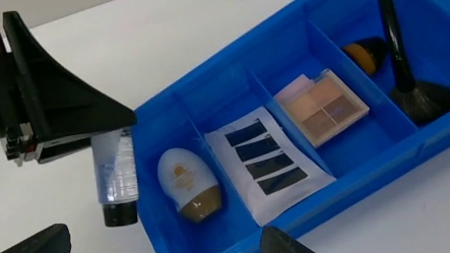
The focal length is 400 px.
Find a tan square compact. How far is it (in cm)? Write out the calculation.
Position in the image: (322, 106)
Endpoints: (295, 124), (345, 85)
Size in the image = √((345 - 295)² + (124 - 85)²) = 63 px
Actual size ≈ 6.6 cm
Distance from the camera = focal length × actual size / size in the image = 400 × 6.6 / 63 = 41.9 cm
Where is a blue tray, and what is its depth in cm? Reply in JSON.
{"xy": [448, 40], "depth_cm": 36.9}
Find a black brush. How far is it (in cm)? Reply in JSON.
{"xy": [421, 100], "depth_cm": 39.6}
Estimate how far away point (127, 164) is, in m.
0.339
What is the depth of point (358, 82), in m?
0.401
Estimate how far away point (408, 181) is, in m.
0.390
